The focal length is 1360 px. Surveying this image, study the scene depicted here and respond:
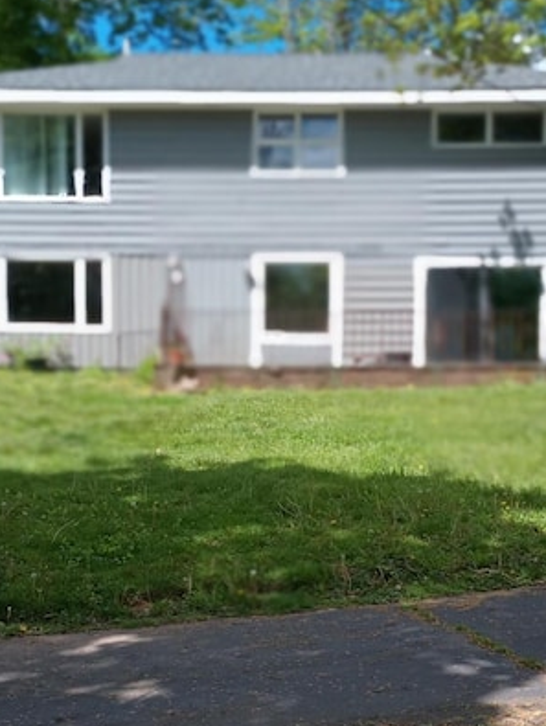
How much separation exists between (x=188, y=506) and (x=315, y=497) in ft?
3.19

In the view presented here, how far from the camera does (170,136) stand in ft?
81.4

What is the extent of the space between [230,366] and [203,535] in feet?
40.0

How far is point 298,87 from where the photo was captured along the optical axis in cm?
2469

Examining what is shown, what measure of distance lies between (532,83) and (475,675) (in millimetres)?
19427

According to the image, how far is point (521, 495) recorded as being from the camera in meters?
10.6

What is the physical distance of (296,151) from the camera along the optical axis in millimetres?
25280

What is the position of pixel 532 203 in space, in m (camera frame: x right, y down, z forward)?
(4.69, -2.86, 25.12)

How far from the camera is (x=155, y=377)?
20368 mm

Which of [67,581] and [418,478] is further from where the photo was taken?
[418,478]

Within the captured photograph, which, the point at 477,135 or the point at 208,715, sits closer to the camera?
the point at 208,715

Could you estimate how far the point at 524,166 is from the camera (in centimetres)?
2506

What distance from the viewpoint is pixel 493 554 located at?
9.13 meters

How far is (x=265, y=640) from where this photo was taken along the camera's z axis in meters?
7.34

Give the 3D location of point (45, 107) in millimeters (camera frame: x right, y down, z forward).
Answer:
(-3962, -4396, 24175)

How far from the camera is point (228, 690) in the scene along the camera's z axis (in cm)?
638

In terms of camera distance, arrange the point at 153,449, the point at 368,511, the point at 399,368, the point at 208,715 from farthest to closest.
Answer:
the point at 399,368, the point at 153,449, the point at 368,511, the point at 208,715

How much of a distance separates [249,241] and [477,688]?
63.0ft

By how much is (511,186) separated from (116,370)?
7.89 m

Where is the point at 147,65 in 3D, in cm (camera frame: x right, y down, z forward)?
(-231, -545, 2584)

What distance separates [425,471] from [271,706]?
544 centimetres

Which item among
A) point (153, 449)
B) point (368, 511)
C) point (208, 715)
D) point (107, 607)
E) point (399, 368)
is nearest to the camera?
point (208, 715)

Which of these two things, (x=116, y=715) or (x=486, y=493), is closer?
(x=116, y=715)
